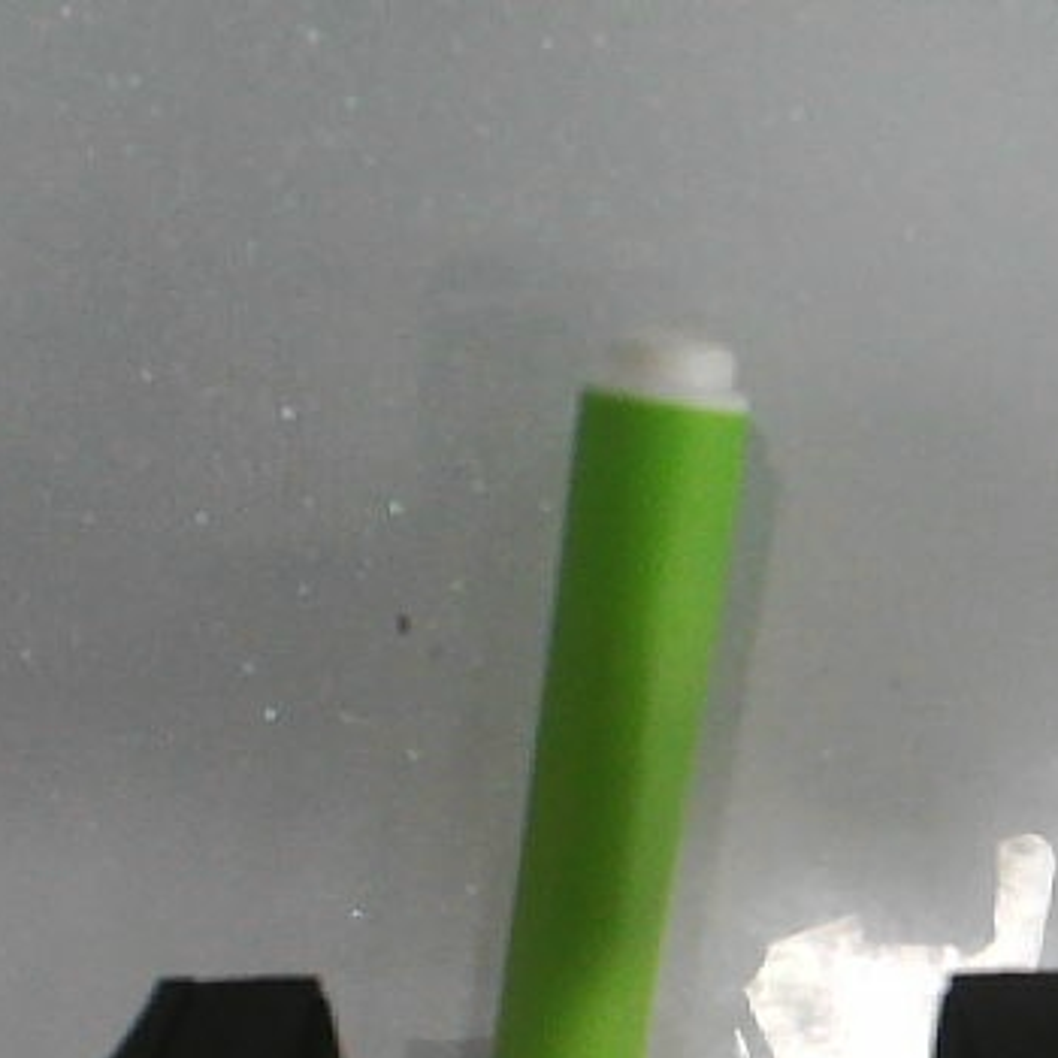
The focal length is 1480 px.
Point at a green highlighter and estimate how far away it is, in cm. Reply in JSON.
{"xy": [660, 421], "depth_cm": 12.5}
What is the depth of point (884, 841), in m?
0.15
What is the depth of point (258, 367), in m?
0.14
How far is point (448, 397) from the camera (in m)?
0.14
